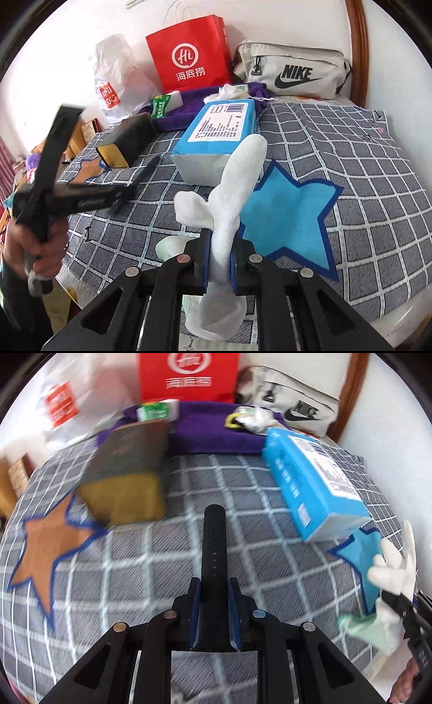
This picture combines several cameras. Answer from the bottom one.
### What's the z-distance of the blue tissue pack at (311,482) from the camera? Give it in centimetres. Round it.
13

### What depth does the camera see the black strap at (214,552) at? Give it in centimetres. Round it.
14

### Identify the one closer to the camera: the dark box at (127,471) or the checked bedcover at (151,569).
dark box

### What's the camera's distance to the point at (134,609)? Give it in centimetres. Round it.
11

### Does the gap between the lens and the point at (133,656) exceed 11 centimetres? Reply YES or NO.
NO

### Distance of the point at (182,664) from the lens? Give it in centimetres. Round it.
10

